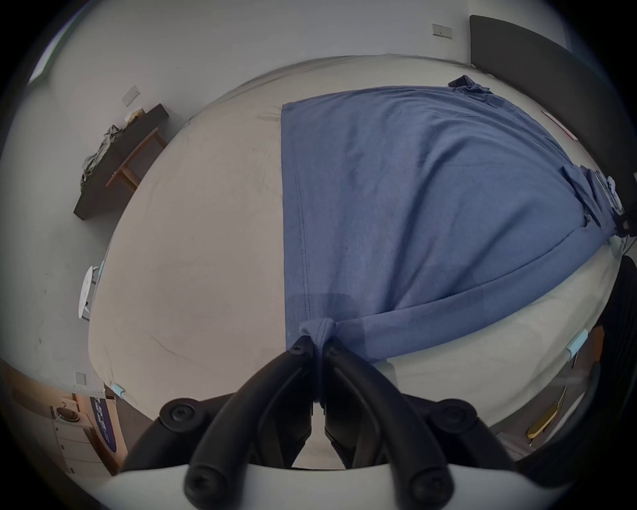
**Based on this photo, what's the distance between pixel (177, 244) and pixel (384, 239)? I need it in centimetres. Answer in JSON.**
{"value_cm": 25.8}

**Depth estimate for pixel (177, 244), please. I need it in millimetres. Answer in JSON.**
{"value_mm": 215}

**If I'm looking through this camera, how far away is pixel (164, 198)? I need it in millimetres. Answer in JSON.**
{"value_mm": 303}

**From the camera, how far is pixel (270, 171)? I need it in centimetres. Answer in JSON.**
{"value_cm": 22.8}

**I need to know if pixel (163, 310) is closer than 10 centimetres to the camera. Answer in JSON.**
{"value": false}

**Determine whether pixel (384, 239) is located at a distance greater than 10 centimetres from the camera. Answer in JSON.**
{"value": true}

